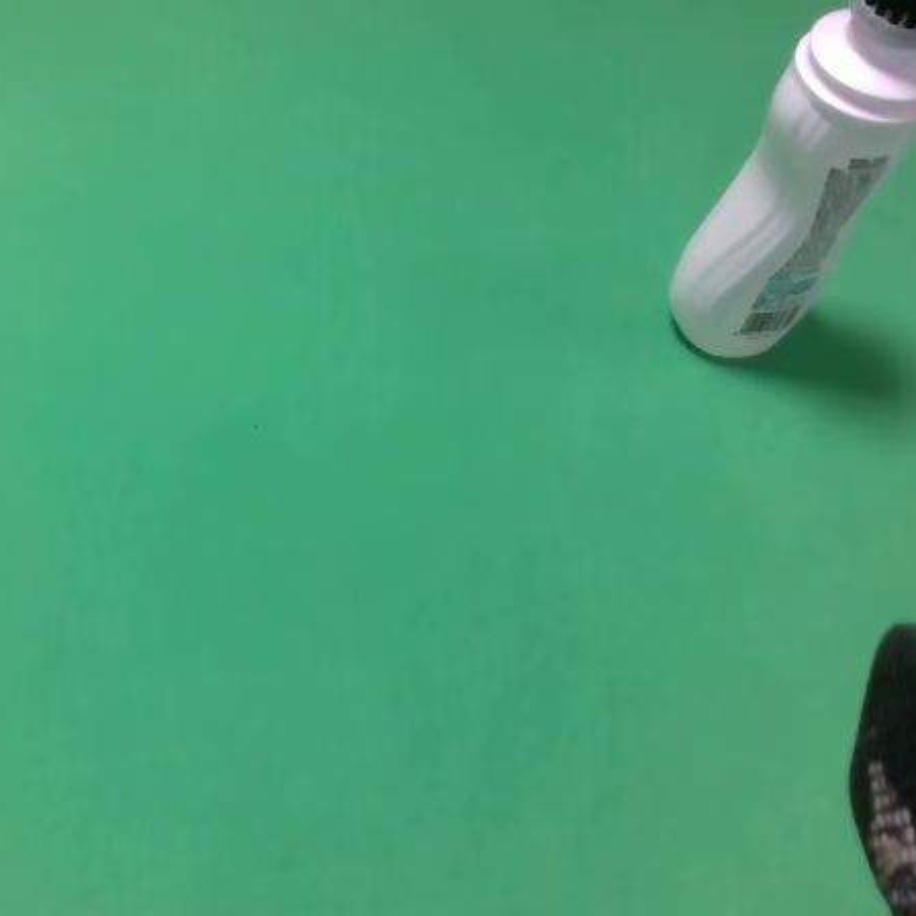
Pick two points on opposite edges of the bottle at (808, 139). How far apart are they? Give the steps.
Actual span ≈ 3.7 cm
Edges: (767, 113), (879, 185)
Apparent span = √((879 - 767)² + (185 - 113)²) = 133 px
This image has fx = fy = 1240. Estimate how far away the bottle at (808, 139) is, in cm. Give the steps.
Depth = focal length · actual span / apparent span = 1240 · 3.7 / 133 = 34.5 cm
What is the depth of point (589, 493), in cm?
39.8
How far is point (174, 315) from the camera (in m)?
0.43
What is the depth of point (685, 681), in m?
0.37
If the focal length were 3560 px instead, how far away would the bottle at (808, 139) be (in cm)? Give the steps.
Depth = focal length · actual span / apparent span = 3560 · 3.7 / 133 = 99.0 cm
